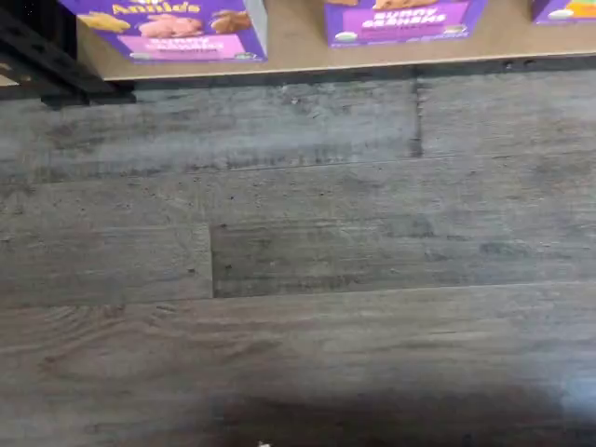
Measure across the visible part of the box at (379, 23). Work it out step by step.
Real size: about 13.7 cm
Edge pixels: (327, 23), (476, 23)
Size in pixels = 476 - 327 = 149 px
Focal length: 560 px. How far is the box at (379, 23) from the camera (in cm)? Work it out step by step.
Distance = focal length * real size / size in pixels = 560 * 13.7 / 149 = 51.5 cm
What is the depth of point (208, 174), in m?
0.64
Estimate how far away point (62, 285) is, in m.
0.64
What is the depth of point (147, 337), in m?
0.63
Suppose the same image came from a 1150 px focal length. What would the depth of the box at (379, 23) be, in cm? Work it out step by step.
Distance = focal length * real size / size in pixels = 1150 * 13.7 / 149 = 105.7 cm
